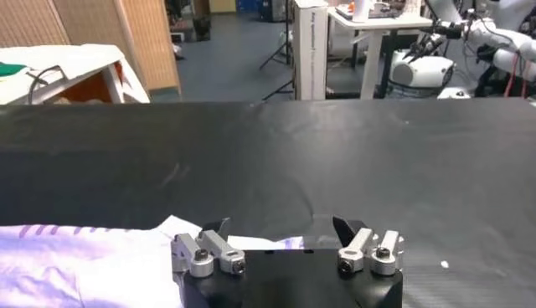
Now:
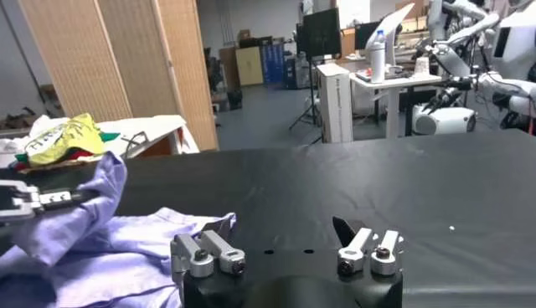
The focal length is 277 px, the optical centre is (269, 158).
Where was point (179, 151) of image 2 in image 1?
[119, 93]
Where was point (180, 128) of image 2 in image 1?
[118, 62]
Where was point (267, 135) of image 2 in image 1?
[235, 73]
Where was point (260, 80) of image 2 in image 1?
[233, 8]
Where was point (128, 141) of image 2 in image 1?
[34, 79]
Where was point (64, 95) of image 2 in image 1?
out of view
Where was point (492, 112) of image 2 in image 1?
[468, 64]
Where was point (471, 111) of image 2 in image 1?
[450, 62]
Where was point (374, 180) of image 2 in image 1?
[343, 164]
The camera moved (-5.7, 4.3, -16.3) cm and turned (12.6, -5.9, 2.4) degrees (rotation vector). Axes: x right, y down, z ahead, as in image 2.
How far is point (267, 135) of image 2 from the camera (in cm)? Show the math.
In image 1: (235, 73)
Lens distortion: small
With the camera's turn undone = (235, 73) rotated by (-12.6, 5.9, -2.4) degrees = (262, 138)
Shift in x = 262 − 267 = -5 px, too small to triangulate
Depth by eye ≈ 352.3 cm
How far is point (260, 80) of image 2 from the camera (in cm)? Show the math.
In image 1: (233, 8)
Lens distortion: small
With the camera's turn undone = (233, 8) rotated by (-12.6, 5.9, -2.4) degrees = (259, 81)
Shift in x = 259 − 260 = -1 px, too small to triangulate
Depth by eye ≈ 738.8 cm
